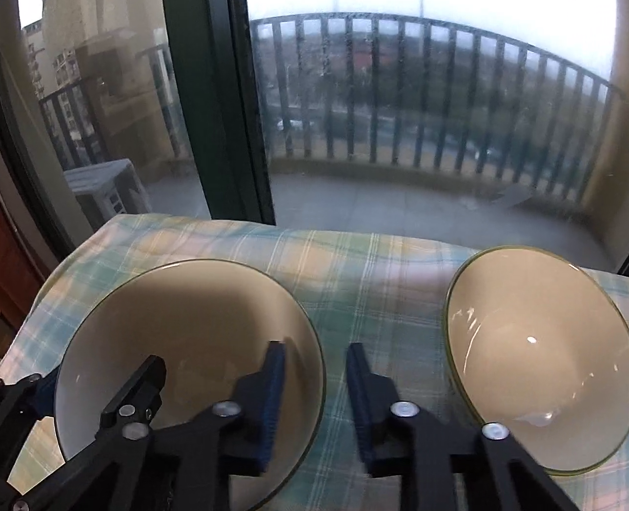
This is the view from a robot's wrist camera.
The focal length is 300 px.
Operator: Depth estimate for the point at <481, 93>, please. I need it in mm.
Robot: Approximately 289 mm.
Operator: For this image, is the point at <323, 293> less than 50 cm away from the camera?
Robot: Yes.
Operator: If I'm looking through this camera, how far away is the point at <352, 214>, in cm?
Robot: Approximately 48.0 cm.
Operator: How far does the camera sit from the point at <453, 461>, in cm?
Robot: Approximately 5.7 cm.
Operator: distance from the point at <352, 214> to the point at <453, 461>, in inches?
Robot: Approximately 17.3 in.
